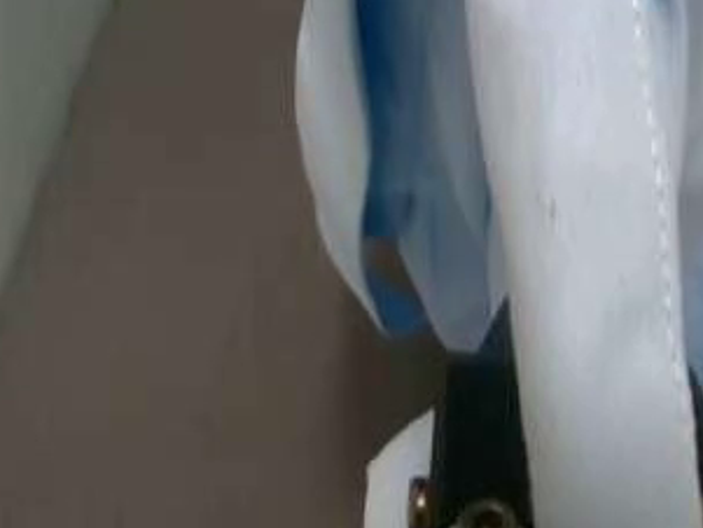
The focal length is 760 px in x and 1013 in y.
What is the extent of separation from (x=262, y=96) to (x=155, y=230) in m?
0.110

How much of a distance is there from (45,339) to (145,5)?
0.764ft

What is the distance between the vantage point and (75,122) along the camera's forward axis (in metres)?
0.634

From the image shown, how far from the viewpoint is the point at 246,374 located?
0.510 m

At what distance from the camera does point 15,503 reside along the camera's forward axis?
50.8 cm

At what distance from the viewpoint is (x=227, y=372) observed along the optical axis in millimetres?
513

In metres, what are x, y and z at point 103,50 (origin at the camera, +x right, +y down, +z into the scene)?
(-0.194, -0.127, 0.660)

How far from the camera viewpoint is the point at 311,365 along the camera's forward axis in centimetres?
50.2

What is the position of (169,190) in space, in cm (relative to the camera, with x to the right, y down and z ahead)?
(-12.9, -3.9, 58.5)

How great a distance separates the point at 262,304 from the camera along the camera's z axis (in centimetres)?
52.8

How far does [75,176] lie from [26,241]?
5.0 centimetres

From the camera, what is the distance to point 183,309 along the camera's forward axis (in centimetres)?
54.0

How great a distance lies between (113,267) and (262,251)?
0.107 metres

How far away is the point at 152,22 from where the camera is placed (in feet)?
2.163

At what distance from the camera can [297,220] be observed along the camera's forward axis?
1.800ft

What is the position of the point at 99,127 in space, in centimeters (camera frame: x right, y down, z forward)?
(-18.8, -7.6, 62.5)

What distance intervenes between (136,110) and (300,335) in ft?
0.685
